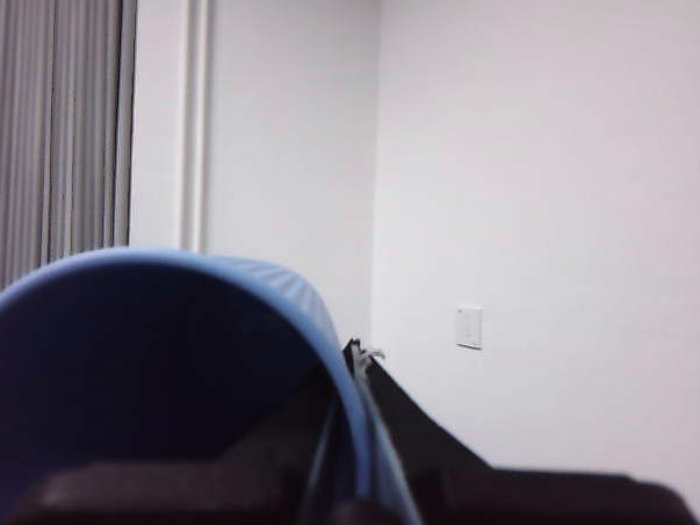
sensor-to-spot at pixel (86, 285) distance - 12.7 cm.
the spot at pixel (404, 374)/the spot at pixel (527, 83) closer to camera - The spot at pixel (527, 83).
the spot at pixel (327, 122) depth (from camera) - 154.4 cm.
